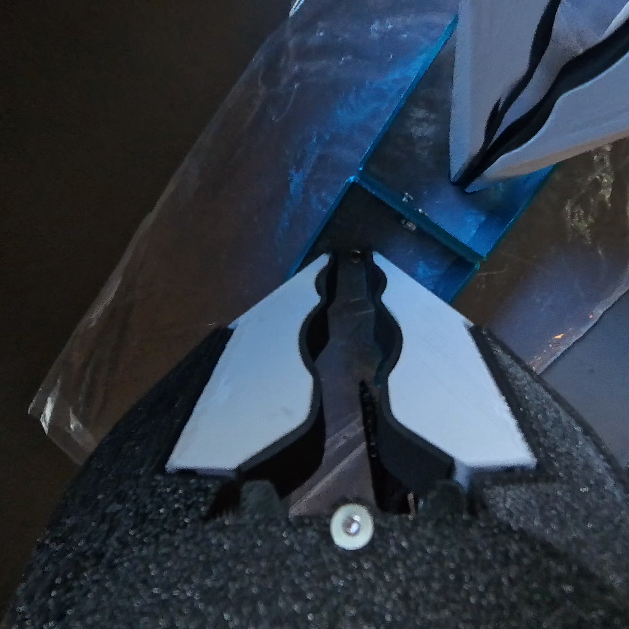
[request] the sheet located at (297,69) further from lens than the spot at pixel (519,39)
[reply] yes
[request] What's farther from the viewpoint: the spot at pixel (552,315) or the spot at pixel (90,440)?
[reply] the spot at pixel (90,440)
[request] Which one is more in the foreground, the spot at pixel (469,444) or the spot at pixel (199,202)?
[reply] the spot at pixel (469,444)
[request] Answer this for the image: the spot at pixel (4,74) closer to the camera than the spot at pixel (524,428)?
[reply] no
